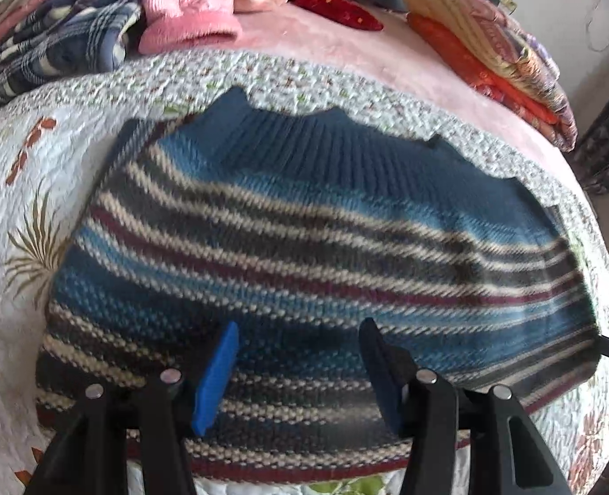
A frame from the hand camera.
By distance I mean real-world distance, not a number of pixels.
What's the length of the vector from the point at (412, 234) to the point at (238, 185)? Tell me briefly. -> Roughly 4.6 inches.
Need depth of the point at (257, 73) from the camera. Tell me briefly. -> Close to 11.2 inches.
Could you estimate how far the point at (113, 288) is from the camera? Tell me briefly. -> Depth: 4.7 inches.
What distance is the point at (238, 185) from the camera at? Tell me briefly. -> The point at (238, 185) sits about 6.6 inches away.
